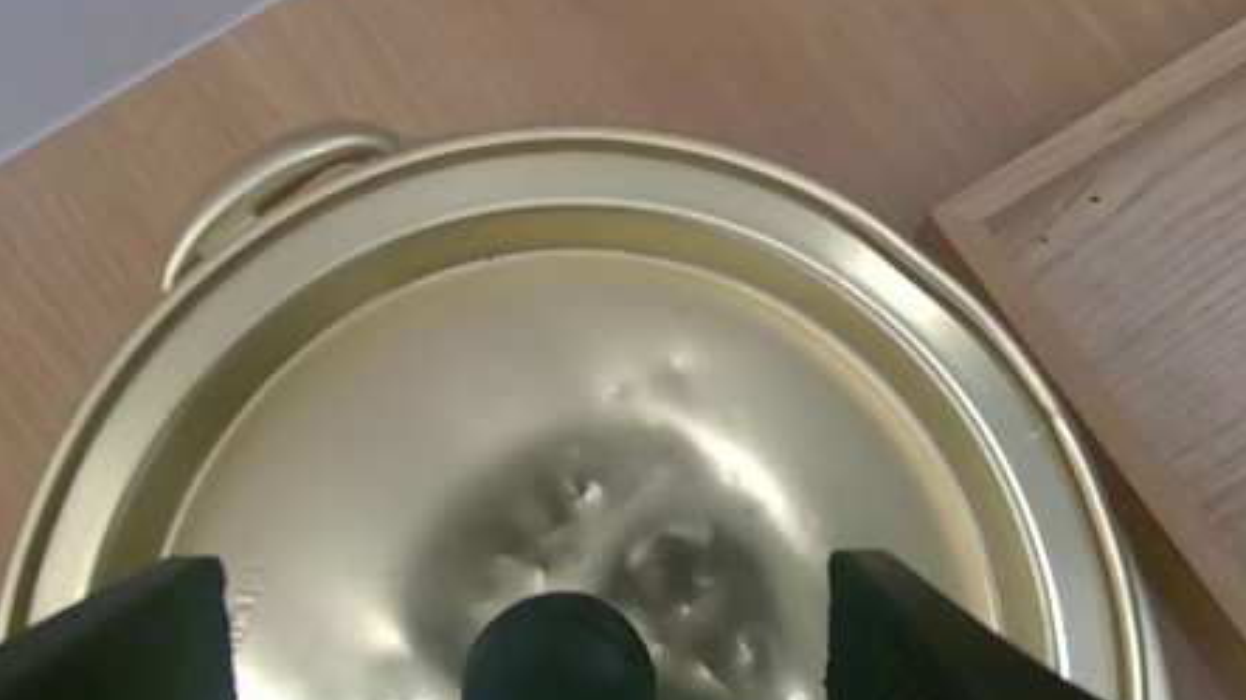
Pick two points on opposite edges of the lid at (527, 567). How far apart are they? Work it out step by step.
Actual span ~ 16.9 cm
Edge pixels: (15, 567), (1123, 567)
Span in pixels = 1123 - 15 = 1108 px
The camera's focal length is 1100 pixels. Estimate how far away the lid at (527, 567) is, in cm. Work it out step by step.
Distance = focal length * actual span / span in pixels = 1100 * 16.9 / 1108 = 16.8 cm
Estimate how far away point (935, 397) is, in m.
0.18
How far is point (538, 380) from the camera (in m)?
0.18
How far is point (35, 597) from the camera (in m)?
0.16
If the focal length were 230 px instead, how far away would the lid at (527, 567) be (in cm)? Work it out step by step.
Distance = focal length * actual span / span in pixels = 230 * 16.9 / 1108 = 3.5 cm
